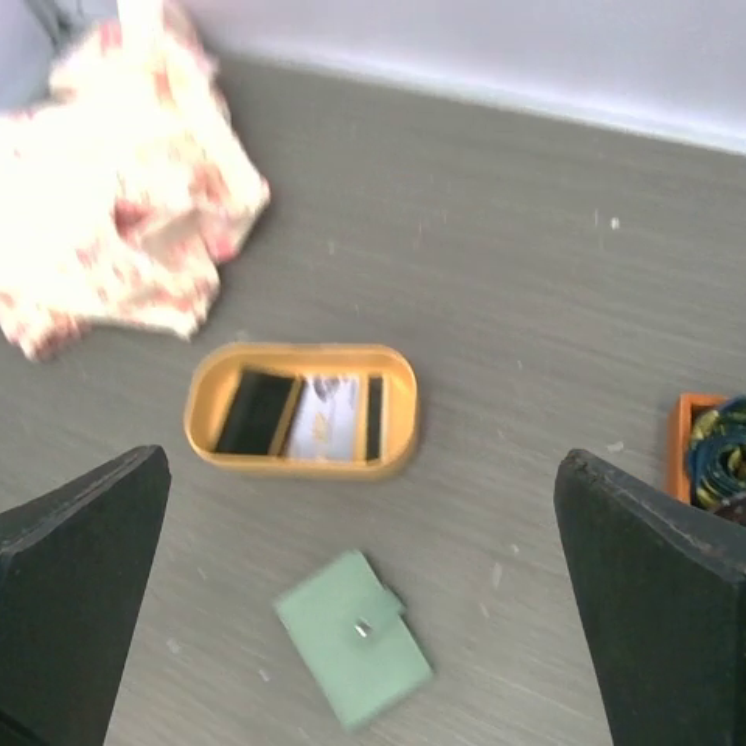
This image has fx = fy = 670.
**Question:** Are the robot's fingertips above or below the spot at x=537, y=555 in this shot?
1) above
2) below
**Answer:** 1)

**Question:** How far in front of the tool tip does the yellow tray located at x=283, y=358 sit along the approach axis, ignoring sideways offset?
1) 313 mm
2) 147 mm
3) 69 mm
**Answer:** 1)

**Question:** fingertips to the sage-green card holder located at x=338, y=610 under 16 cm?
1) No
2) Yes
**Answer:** 1)

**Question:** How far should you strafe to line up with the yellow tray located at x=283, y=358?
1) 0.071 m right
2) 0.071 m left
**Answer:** 2)

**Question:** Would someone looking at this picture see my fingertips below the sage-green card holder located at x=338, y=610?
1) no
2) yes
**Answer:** 1)

